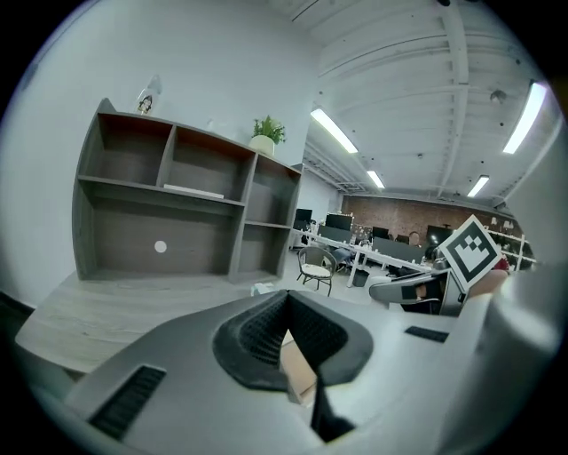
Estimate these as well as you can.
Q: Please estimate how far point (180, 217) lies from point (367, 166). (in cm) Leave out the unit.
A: 407.9
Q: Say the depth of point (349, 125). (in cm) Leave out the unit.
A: 191.4
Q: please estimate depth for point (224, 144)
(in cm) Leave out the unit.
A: 41.9
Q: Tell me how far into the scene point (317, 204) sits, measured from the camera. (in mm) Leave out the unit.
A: 4725
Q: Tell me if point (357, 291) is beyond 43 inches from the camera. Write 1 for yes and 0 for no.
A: 1
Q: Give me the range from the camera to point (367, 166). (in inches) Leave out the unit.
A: 121.4
